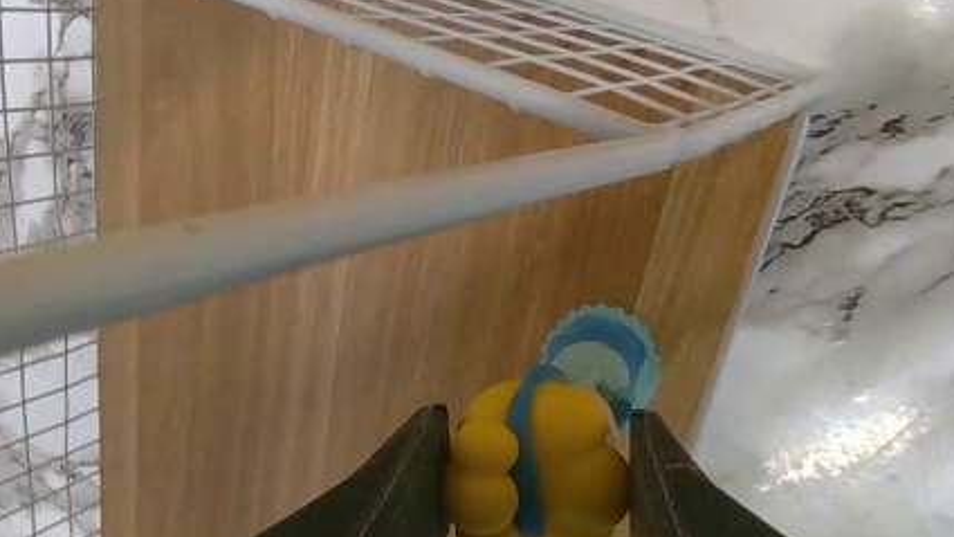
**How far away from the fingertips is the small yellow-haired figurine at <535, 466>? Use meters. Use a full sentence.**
Measured from the fingertips, the small yellow-haired figurine at <535, 466> is 0.015 m away.

